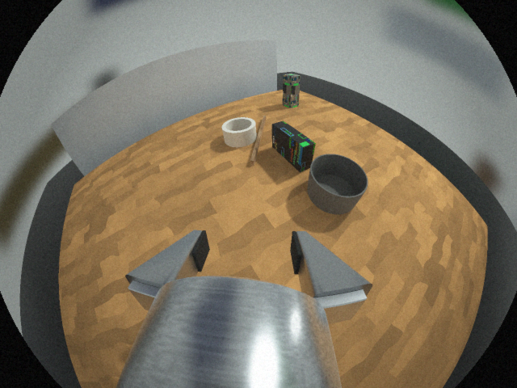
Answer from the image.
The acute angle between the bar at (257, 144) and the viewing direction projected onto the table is 12°.
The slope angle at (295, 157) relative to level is 90°.
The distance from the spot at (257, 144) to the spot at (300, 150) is 14 cm.
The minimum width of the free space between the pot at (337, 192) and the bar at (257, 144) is 14 cm.
